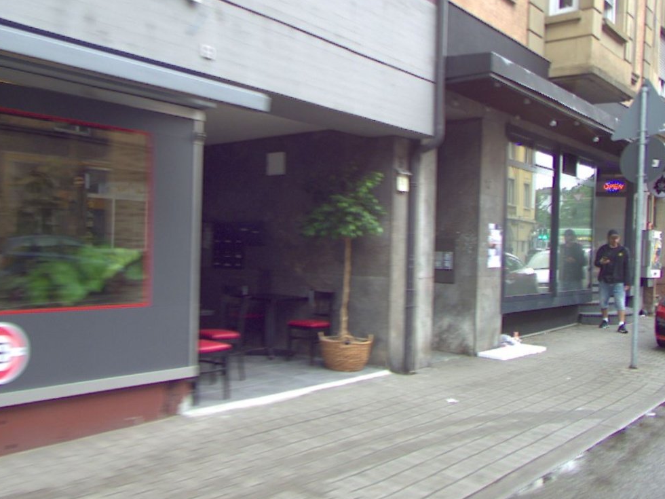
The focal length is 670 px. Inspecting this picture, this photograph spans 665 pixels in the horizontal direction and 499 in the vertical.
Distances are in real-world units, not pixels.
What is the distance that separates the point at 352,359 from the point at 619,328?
7.19 meters

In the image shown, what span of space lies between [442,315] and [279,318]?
96.9 inches

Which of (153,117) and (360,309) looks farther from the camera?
(360,309)

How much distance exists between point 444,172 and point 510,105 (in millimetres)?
1266

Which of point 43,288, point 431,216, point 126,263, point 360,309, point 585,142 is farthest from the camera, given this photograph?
point 585,142

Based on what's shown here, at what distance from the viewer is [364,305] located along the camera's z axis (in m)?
8.29

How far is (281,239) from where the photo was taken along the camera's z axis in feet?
29.7

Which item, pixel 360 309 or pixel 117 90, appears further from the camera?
pixel 360 309

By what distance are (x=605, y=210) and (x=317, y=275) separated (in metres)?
9.53

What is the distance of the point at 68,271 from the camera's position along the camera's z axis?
4.57 metres

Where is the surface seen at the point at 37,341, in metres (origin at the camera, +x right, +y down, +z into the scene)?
(-1.97, 0.59, 4.26)

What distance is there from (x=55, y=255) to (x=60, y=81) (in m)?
1.20

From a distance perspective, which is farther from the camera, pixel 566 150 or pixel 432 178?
pixel 566 150

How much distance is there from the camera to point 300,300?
8869 millimetres

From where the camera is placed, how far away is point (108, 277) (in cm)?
554

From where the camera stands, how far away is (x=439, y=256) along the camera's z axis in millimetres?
9988

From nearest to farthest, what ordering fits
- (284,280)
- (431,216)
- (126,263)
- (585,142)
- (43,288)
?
1. (43,288)
2. (126,263)
3. (284,280)
4. (431,216)
5. (585,142)

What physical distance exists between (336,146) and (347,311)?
77.8 inches

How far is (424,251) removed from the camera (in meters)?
8.41

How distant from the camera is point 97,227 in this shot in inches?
222

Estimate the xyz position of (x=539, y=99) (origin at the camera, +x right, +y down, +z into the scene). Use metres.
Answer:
(2.72, -1.93, 9.71)

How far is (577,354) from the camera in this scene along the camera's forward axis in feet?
33.0

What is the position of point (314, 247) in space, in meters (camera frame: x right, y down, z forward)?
(-0.25, -0.02, 8.74)
